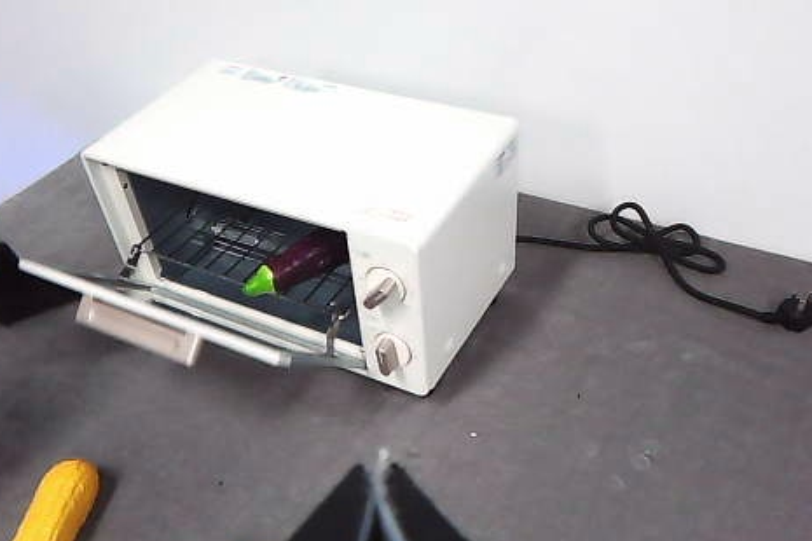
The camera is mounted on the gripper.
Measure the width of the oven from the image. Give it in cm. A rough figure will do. 43
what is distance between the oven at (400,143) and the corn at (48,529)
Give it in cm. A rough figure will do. 44
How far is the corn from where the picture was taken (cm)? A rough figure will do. 64
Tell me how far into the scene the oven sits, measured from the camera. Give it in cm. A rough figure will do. 70
